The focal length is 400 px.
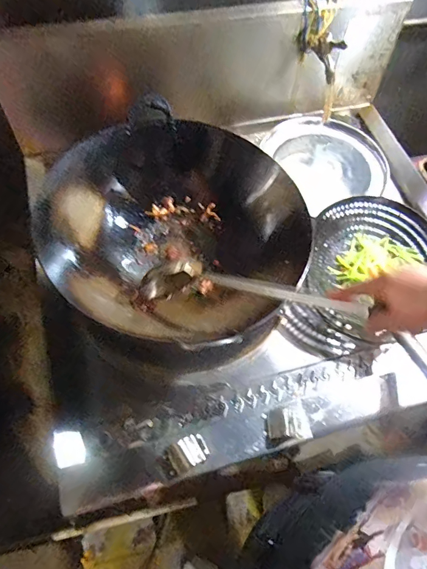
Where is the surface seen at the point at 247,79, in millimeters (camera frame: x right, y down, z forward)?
(85, -508, 1004)

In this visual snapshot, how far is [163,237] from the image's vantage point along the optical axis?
84.6 centimetres

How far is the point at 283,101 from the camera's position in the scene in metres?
1.054

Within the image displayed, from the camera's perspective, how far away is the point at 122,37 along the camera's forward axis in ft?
2.942

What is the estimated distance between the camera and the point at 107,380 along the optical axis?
76.3 centimetres

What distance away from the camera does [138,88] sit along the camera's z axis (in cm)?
99.7

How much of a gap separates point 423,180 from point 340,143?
0.228 meters

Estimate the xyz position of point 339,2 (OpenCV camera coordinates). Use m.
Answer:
(0.281, -0.629, 0.901)

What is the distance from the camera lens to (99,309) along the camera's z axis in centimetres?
66.9

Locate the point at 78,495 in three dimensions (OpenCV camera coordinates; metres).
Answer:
(-0.218, 0.340, 0.653)

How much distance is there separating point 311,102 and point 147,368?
78.5 centimetres

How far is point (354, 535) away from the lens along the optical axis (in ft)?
0.902

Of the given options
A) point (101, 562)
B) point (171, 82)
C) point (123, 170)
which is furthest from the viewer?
point (101, 562)

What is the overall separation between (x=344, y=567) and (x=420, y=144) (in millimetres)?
1573

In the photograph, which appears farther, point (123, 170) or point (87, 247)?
point (123, 170)

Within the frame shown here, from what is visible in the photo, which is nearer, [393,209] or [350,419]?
[350,419]

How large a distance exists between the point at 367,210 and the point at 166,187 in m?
0.438

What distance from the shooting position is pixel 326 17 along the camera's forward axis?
2.856 feet

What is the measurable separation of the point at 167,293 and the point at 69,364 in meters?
0.235

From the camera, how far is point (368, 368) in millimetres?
788

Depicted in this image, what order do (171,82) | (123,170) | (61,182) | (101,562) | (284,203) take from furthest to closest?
(101,562)
(171,82)
(123,170)
(61,182)
(284,203)

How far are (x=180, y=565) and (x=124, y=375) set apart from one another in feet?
2.457

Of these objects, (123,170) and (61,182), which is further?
(123,170)
